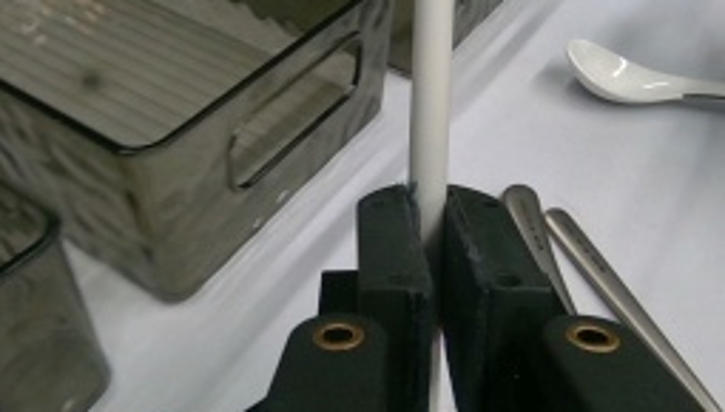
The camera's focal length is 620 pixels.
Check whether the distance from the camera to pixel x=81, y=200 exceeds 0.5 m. no
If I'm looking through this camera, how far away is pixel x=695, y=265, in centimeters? It's roughly 26.0 cm from the lens.
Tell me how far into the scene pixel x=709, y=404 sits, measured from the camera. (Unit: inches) Approximately 8.5 in.
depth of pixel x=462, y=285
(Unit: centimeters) Estimated at 8.6 cm.
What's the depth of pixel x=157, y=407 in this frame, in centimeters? 20.2 cm, roughly.
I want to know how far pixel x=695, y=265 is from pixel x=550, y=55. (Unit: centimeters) Around 15.5 cm.
